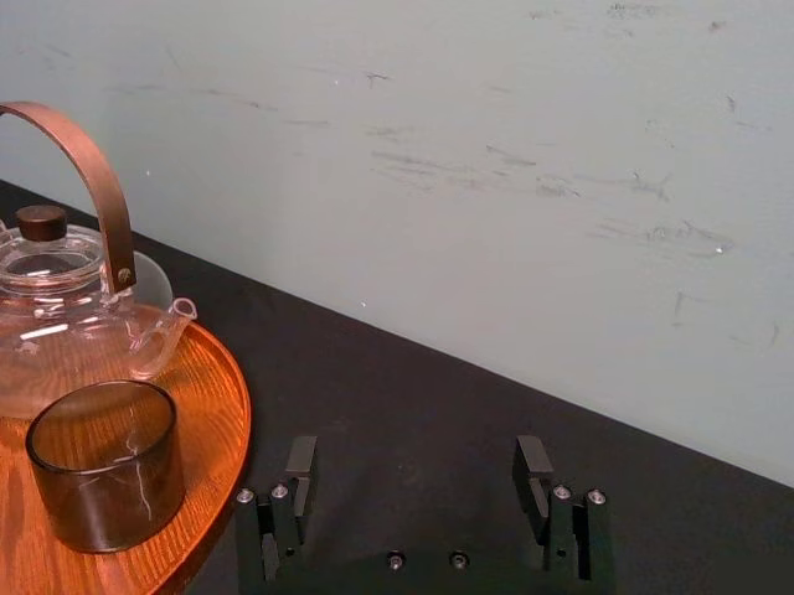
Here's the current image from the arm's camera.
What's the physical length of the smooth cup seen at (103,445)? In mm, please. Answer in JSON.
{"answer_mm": 86}

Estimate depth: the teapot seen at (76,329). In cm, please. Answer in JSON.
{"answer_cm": 29.4}

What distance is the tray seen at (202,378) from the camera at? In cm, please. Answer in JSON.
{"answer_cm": 36.5}

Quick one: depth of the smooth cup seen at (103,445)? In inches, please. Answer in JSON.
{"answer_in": 11.1}

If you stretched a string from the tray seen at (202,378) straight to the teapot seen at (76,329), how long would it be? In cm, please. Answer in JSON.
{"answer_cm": 9.5}

